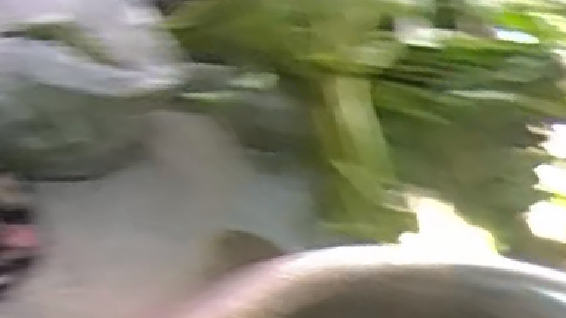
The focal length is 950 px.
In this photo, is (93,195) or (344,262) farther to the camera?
(93,195)

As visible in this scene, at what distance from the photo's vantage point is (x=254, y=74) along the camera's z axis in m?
1.00

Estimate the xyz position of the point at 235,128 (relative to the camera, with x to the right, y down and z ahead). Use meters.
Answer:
(-0.054, -0.034, 1.070)

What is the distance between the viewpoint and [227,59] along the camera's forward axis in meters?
1.03

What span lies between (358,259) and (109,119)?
1.298 ft

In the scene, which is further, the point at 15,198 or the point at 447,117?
the point at 447,117

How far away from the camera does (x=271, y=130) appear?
1065mm

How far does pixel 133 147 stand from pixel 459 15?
45.5cm

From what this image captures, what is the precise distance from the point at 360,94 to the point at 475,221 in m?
0.19

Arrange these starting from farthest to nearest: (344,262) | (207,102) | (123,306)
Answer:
(207,102), (123,306), (344,262)

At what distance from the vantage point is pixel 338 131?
3.484 ft

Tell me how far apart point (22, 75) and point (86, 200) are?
0.15 meters

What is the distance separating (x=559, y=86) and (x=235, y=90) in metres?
0.34

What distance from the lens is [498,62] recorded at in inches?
43.32

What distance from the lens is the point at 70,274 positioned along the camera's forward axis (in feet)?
3.07

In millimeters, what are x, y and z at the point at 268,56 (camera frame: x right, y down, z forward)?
(-15, -112, 1044)

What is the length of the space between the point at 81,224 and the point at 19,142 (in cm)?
11.5

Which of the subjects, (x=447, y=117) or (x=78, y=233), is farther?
(x=447, y=117)

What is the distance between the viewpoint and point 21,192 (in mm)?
970

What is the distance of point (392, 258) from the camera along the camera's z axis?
731mm

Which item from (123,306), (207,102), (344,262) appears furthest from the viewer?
(207,102)

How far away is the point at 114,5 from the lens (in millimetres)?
1111

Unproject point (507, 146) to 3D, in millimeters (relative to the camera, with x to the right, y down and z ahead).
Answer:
(240, -13, 1031)
